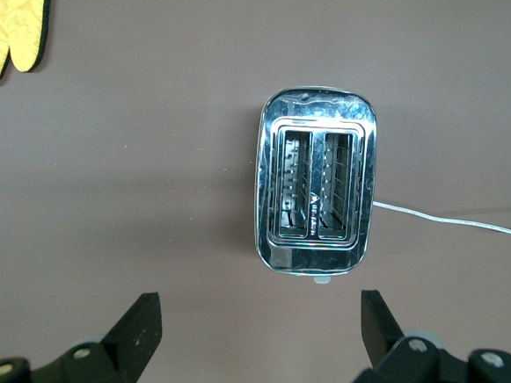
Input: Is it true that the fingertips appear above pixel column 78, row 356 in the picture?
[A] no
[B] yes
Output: [B] yes
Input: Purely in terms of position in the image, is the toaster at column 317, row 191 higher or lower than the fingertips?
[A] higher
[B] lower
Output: [A] higher
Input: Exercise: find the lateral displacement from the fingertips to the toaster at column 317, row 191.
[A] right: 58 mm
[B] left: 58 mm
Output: [A] right: 58 mm
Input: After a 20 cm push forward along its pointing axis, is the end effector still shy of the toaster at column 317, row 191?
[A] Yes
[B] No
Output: [A] Yes
